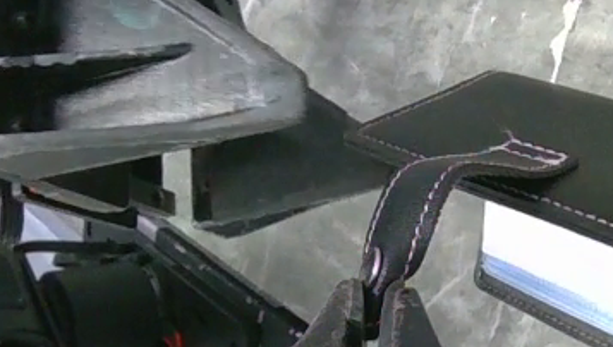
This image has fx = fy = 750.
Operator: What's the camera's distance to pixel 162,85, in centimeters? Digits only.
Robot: 19.2
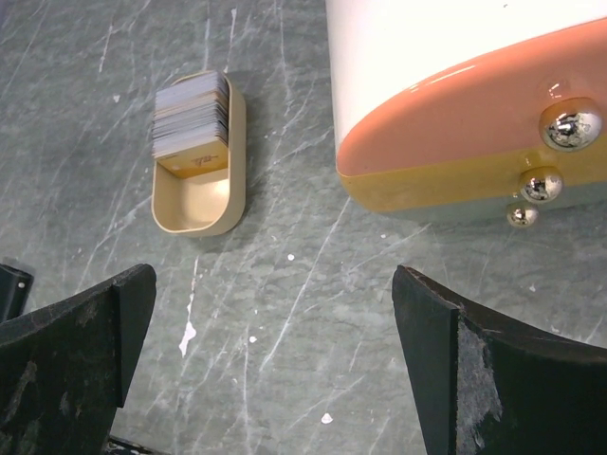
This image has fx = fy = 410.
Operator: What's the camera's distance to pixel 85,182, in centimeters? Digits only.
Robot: 56.6
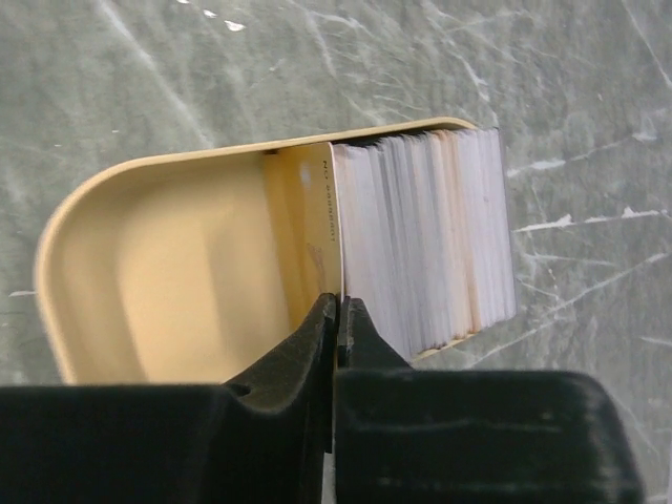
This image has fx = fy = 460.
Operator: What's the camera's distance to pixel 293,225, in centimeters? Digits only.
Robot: 19.2
